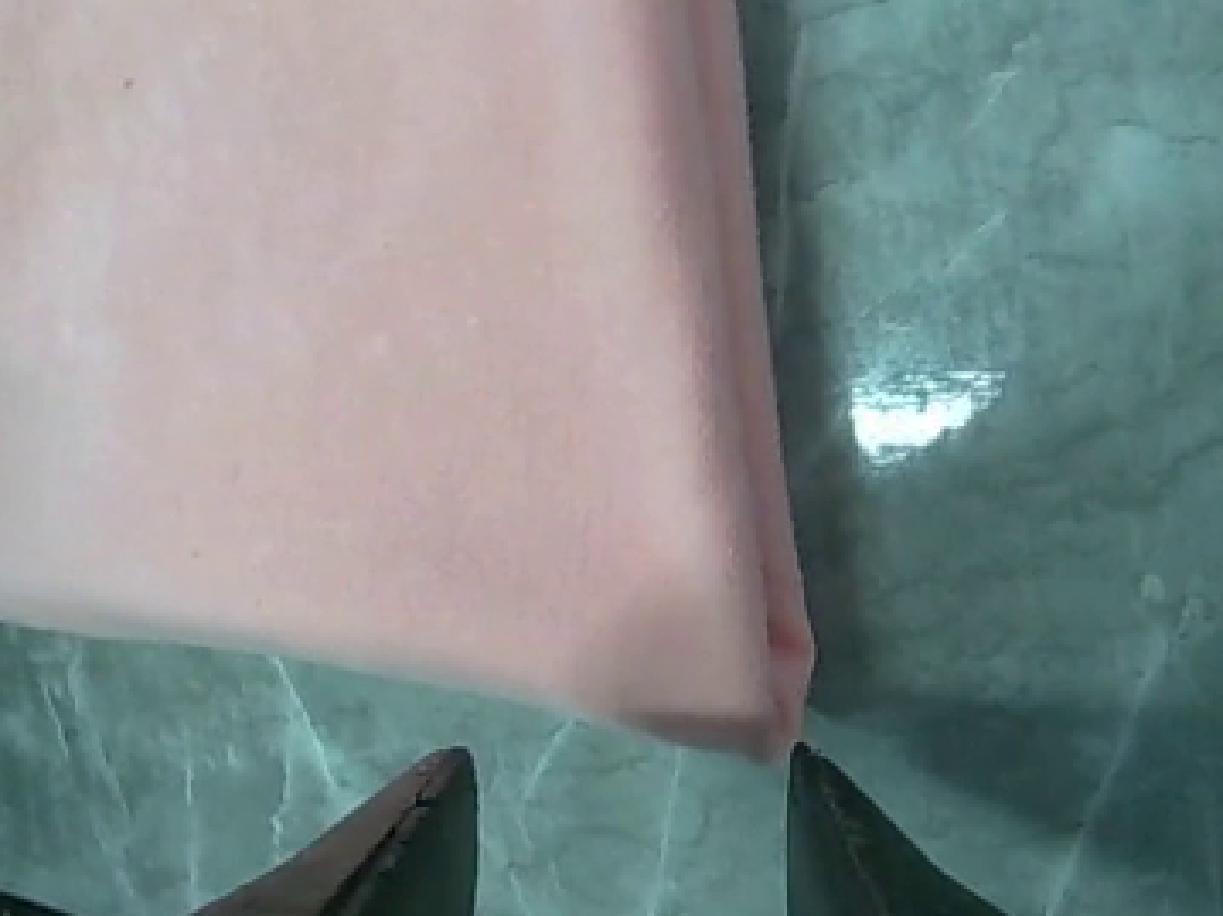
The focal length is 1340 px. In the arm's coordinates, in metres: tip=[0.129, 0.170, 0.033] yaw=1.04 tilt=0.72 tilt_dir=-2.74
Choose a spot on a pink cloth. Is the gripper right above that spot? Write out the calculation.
Pink cloth: pixel (219, 212)
Where the gripper would land: (681, 748)
Gap right in the image ≈ -0.074 m
Gap up in the image ≈ 0.054 m
Image right, in the arm's axes = (cos(yaw), sin(yaw)) = (cos(1.04), sin(1.04)) = (0.506, 0.862)
Image up, in the arm's axes = (-sin(yaw), cos(yaw)) = (-0.862, 0.506)
Move = gap right * image right + gap up * image up = -0.074 * (0.506, 0.862) + 0.054 * (-0.862, 0.506) = (-0.084, -0.036) m
New position = tip + move = (0.129, 0.170) + (-0.084, -0.036) = (0.045, 0.134) m
Length of the move = sqrt((-0.084)^2 + (-0.036)^2) = 0.091 m
Lined up (within 0.02 m)? 0.091 >= 0.02, so no
